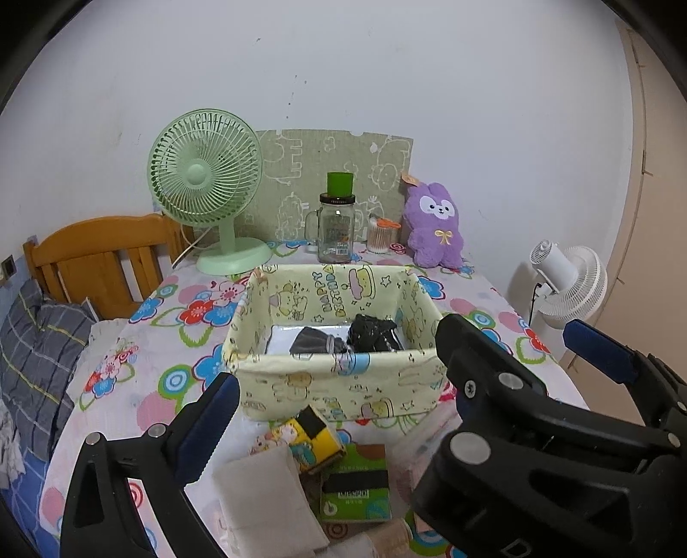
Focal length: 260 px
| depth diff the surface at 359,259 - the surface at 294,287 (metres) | 0.254 |
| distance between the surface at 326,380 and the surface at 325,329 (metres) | 0.149 |
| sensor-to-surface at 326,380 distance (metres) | 0.199 |
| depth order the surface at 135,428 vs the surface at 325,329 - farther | surface at 325,329 |
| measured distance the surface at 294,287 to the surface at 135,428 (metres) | 0.259 |
